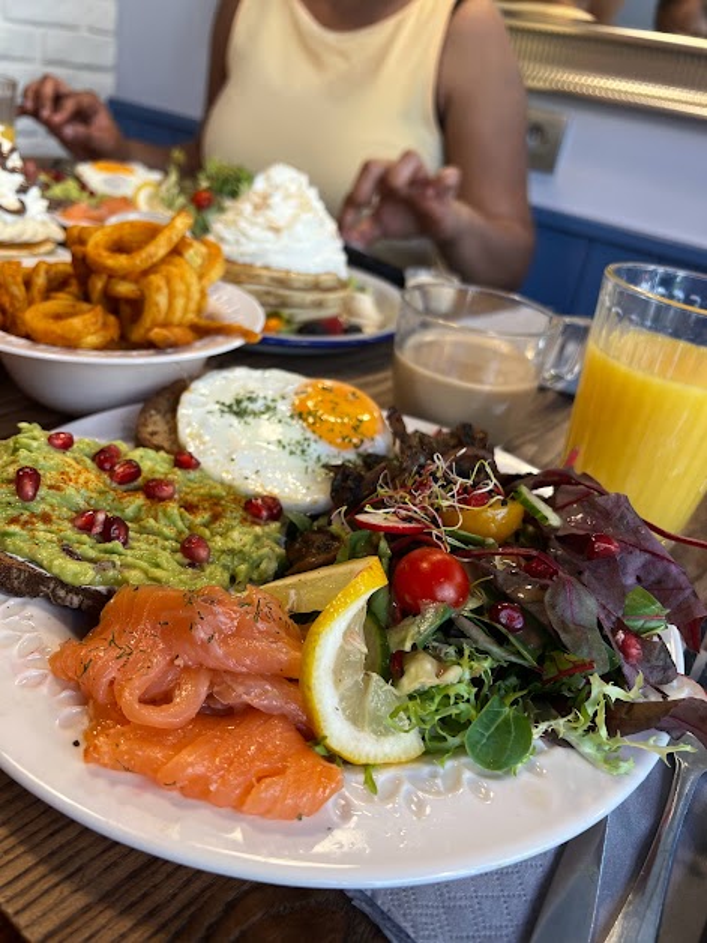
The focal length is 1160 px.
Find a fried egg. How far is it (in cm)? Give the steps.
Pixel: (278, 431)
Edges: (177, 419), (391, 445)
Apparent span = √((391 − 177)² + (445 − 419)²) = 216 px
Physical span ≈ 10.0 cm
Depth = focal length × physical span / apparent span = 1160 × 10.0 / 216 = 53.7 cm
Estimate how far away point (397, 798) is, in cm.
38.8
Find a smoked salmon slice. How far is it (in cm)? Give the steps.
Pixel: (200, 697)
Edges: (98, 625), (332, 793)
Apparent span = √((332 − 98)² + (793 − 625)²) = 288 px
Physical span ≈ 9.9 cm
Depth = focal length × physical span / apparent span = 1160 × 9.9 / 288 = 39.9 cm
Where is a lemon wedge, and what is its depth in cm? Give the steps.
Pixel: (348, 682)
Edges: (338, 593), (367, 763)
Apparent span = √((367 − 338)² + (763 − 593)²) = 172 px
Physical span ≈ 6.0 cm
Depth = focal length × physical span / apparent span = 1160 × 6.0 / 172 = 40.5 cm
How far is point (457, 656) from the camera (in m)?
0.431
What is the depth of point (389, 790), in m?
0.391
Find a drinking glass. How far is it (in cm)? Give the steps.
Pixel: (479, 355)
Edges: (394, 355), (580, 356)
Apparent span = √((580 − 394)² + (356 − 355)²) = 186 px
Physical span ≈ 9.9 cm
Depth = focal length × physical span / apparent span = 1160 × 9.9 / 186 = 61.7 cm
